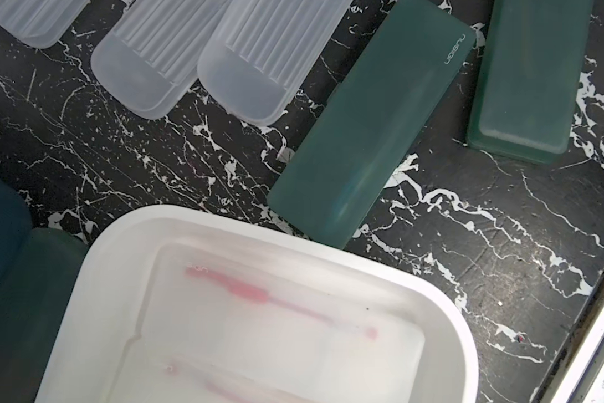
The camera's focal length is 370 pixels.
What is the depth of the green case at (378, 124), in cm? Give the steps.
Real size ≈ 6.9 cm
Endpoints: (332, 95), (410, 145)
Apparent size = √((410 − 332)² + (145 − 95)²) = 93 px
Depth = focal length × real size / apparent size = 370 × 6.9 / 93 = 27.5 cm
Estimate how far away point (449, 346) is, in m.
0.229
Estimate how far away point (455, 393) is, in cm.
21.8
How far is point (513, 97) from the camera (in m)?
0.278
